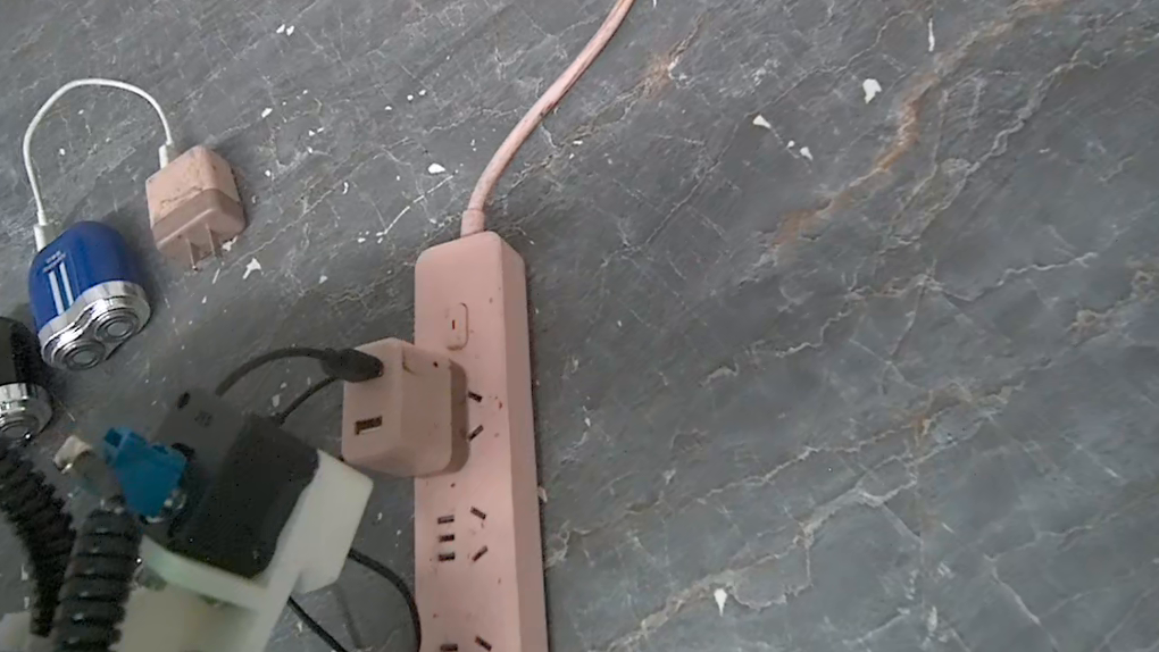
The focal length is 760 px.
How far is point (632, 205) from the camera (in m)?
0.35
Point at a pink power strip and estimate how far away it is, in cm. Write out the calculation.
Pixel: (483, 598)
Edge pixels: (416, 587), (543, 579)
Apparent span = √((543 − 416)² + (587 − 579)²) = 127 px
Physical span ≈ 4.9 cm
Depth = focal length × physical span / apparent span = 760 × 4.9 / 127 = 29.3 cm
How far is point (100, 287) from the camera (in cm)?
38.9
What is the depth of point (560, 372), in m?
0.33
